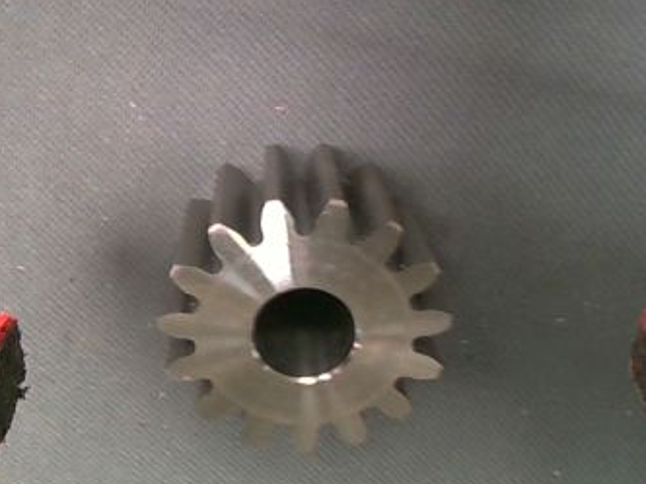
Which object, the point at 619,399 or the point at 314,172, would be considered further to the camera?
the point at 619,399

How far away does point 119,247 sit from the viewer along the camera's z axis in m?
0.131

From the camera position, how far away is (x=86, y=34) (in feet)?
0.381

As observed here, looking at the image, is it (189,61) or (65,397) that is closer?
(189,61)

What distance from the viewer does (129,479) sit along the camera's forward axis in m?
0.148

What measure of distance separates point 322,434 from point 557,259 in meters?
0.055

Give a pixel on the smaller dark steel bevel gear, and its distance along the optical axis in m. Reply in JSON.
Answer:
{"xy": [302, 321], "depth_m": 0.125}

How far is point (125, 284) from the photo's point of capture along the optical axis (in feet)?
0.439

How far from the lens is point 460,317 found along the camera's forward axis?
5.59 inches

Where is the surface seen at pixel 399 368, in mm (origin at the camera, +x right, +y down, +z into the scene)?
(12, 19, 120)

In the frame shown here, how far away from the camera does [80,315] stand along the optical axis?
0.440 ft

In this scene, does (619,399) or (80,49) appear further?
(619,399)

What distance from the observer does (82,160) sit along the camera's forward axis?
125mm

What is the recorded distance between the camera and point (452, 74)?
4.86 inches

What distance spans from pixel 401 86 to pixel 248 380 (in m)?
0.054

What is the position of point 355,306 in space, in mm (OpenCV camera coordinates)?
(5, 9, 115)

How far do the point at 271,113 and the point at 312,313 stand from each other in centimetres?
3.4
